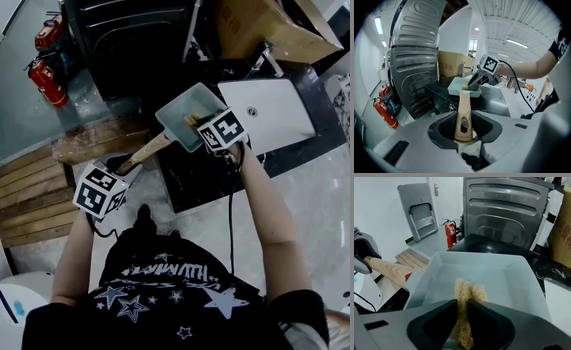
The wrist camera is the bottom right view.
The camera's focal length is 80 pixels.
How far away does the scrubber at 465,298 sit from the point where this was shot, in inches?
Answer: 4.6 inches or so.
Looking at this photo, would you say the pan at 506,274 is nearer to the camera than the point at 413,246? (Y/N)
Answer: Y
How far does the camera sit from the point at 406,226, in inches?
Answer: 52.3 inches from the camera.
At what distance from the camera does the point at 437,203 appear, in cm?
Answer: About 175.4 centimeters from the camera.
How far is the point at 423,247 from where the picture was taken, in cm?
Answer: Close to 138.6 centimeters.
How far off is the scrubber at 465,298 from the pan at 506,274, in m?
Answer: Estimated: 0.112 meters.
